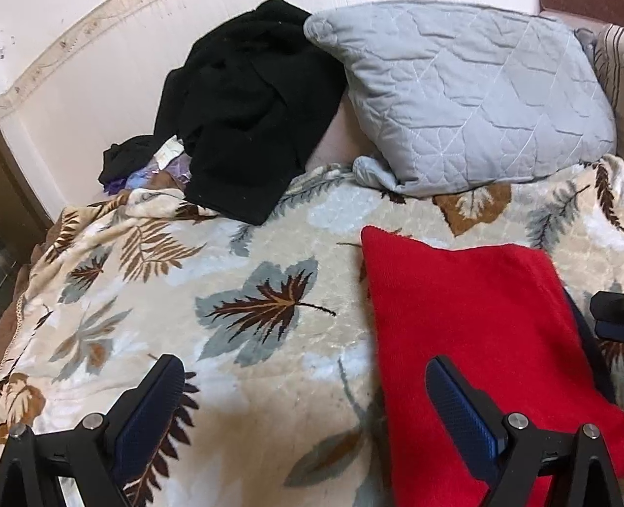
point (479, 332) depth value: 19cm
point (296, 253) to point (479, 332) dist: 24cm
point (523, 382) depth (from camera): 16cm
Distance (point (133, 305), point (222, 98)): 38cm
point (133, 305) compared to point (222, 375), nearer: Point (222, 375)
